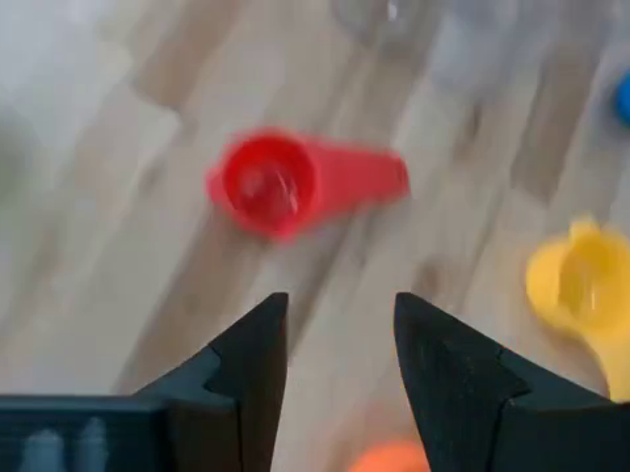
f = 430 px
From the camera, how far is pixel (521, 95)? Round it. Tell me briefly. From the lens, pixel (521, 95) is about 33 cm away.
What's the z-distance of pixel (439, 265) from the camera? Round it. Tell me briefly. The depth of pixel (439, 265) is 30 cm.
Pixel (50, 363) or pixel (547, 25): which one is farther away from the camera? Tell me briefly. As for pixel (50, 363) and pixel (547, 25), the farther away is pixel (547, 25).
